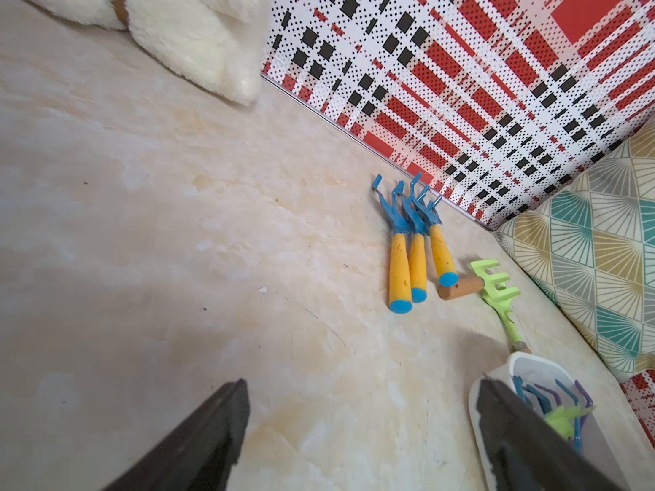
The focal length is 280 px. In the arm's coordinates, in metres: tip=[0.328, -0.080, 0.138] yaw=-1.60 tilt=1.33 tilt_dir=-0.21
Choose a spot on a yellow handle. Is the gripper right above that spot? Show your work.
Yellow handle: at (400, 305)
Where the gripper would land: (236, 461)
Offset right in the image ≈ 0.131 m
Offset up in the image ≈ 0.138 m
Image right, in the arm's axes = (cos(yaw), sin(yaw)) = (cos(-1.60), sin(-1.60)) = (-0.029, -1.000)
Image up, in the arm's axes = (-sin(yaw), cos(yaw)) = (1.000, -0.029)
Move = offset right × image right + offset up × image up = 0.131 × (-0.029, -1.000) + 0.138 × (1.000, -0.029) = (0.134, -0.135) m
Goal = tip + move = (0.328, -0.080) + (0.134, -0.135) = (0.462, -0.215) m
Distance to move = √(0.134² + (-0.135)²) = 0.190 m
Lined up (within 0.02 m)? 0.190 ≥ 0.02, so no
